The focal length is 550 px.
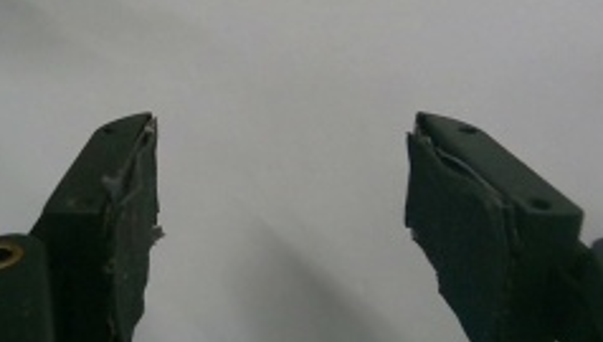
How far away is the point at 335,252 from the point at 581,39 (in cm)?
12.7

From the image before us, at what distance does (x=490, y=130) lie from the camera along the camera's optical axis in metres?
0.17

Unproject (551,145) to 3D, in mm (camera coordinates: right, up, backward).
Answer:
(73, 8, -173)

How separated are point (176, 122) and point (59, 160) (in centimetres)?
3.6

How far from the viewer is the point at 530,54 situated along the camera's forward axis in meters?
0.20

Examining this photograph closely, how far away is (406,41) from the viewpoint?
0.641 feet

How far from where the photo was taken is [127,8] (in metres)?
0.19

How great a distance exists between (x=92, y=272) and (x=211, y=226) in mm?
75

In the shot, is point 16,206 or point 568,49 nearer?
point 16,206

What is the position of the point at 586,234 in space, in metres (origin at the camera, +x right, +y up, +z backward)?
(0.074, -0.016, -0.155)

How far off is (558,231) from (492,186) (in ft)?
0.03

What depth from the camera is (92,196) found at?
0.235 feet

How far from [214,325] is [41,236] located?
0.07 m

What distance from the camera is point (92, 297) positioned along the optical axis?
71 mm

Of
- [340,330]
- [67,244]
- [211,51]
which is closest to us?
[67,244]

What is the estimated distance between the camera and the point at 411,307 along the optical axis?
0.453 ft

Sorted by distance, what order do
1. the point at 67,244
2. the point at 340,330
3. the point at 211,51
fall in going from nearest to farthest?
the point at 67,244 < the point at 340,330 < the point at 211,51

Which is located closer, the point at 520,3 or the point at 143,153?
the point at 143,153

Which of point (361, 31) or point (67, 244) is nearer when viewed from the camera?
point (67, 244)

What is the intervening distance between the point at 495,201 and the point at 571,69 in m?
0.14

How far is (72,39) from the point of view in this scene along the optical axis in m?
0.18

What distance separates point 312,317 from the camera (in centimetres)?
13.4

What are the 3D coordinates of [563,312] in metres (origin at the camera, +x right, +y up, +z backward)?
(0.032, -0.017, -0.074)
